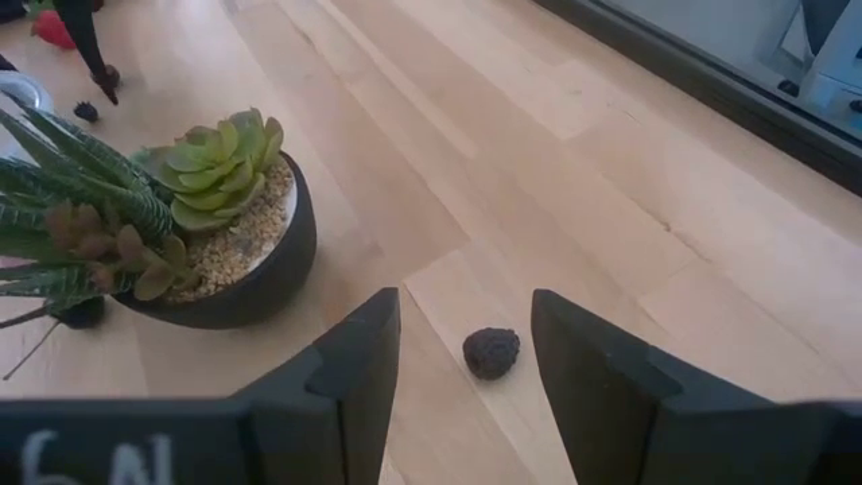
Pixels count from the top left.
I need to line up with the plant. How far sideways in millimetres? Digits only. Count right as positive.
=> -104
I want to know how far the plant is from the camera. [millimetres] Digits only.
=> 189
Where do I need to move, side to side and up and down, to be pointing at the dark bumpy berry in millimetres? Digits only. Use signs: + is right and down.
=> 18, 62
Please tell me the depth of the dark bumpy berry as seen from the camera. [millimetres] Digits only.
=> 201
